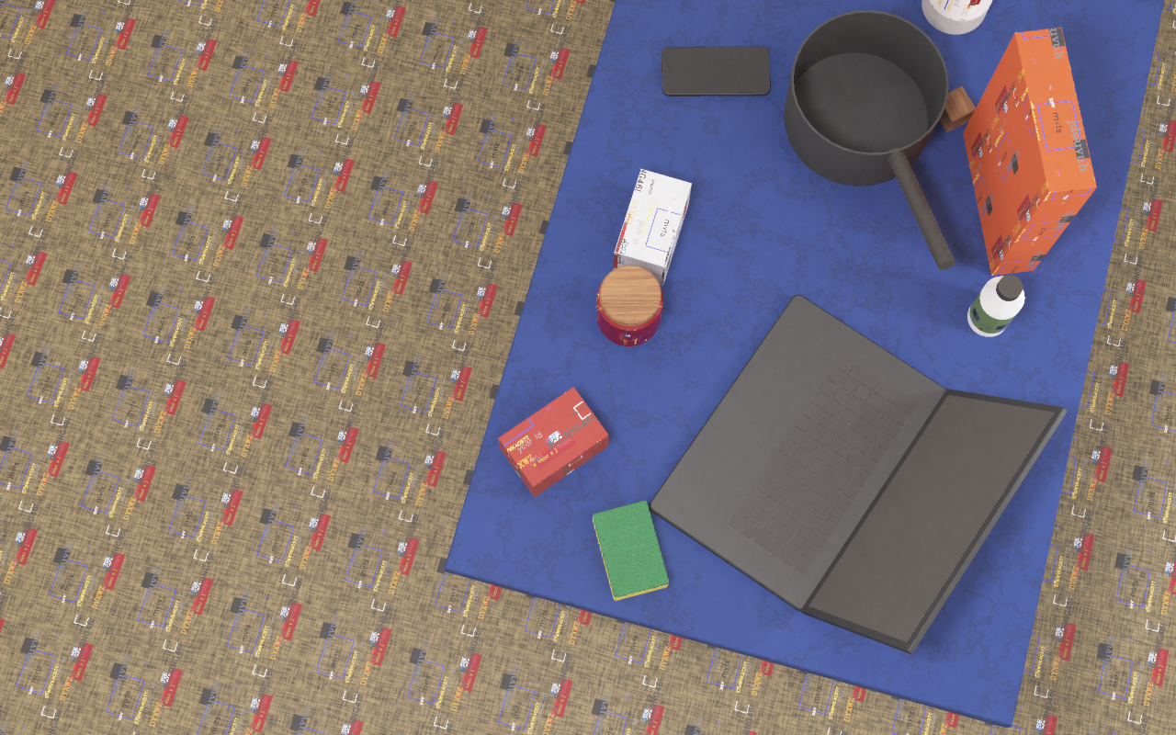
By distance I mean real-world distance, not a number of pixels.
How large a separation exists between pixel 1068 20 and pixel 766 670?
3.620 feet

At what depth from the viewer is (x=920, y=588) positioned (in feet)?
6.657

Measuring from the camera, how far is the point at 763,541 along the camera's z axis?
85.97 inches

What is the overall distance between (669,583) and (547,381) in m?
0.301

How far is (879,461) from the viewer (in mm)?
2212

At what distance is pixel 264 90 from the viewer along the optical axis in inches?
121.13

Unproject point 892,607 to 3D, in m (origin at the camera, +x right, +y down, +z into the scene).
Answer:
(0.353, 0.278, 2.042)

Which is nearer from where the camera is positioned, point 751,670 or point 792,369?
point 792,369

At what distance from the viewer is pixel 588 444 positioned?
7.098 feet

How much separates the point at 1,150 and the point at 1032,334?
1.797m

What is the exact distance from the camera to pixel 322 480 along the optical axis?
9.484 ft

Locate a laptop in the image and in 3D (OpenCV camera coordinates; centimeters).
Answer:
(851, 477), at (32.9, 13.7, 220.7)

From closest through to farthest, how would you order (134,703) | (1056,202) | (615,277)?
1. (1056,202)
2. (615,277)
3. (134,703)

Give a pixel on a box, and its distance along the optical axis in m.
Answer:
(1028,152), 2.063 m

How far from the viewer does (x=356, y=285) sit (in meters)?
2.981

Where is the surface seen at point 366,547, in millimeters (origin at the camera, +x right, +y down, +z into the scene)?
(-360, 292, 2861)

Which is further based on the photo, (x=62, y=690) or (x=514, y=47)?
(x=514, y=47)

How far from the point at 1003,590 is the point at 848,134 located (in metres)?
0.629

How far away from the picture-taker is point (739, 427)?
2.224 meters
